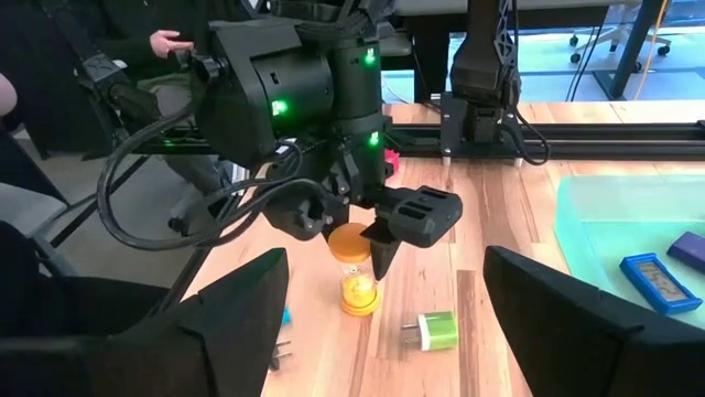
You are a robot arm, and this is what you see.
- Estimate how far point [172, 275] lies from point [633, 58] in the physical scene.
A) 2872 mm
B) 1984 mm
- A
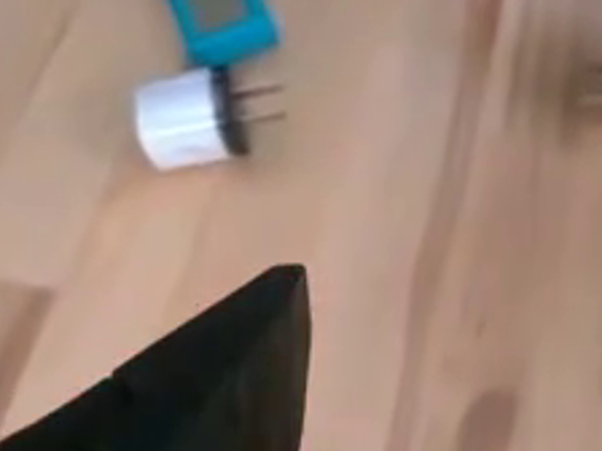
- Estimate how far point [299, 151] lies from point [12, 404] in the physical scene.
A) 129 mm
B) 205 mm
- A
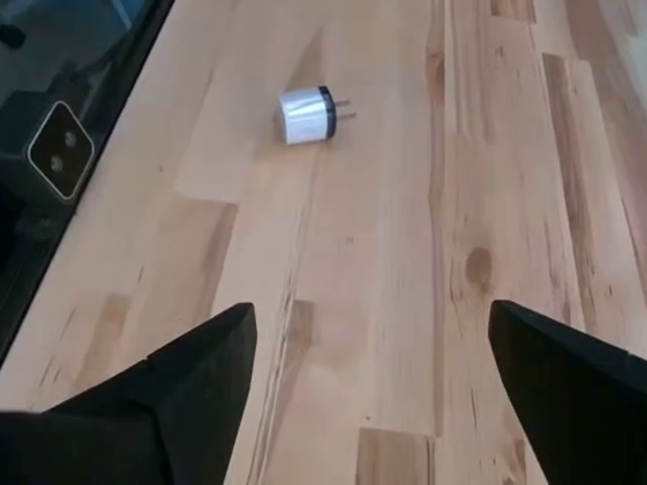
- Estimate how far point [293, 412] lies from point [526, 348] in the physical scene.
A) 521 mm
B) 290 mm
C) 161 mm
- C
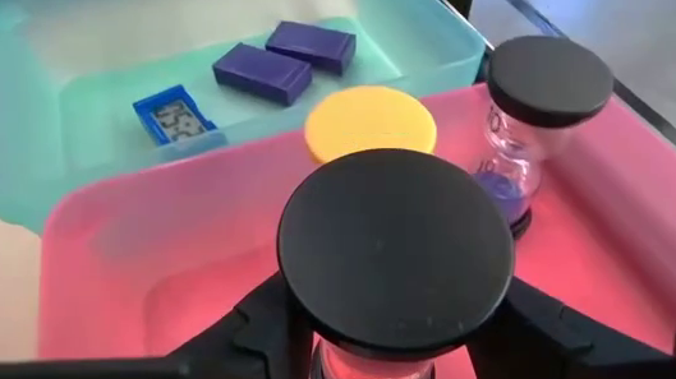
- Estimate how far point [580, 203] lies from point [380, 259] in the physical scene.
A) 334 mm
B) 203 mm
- B
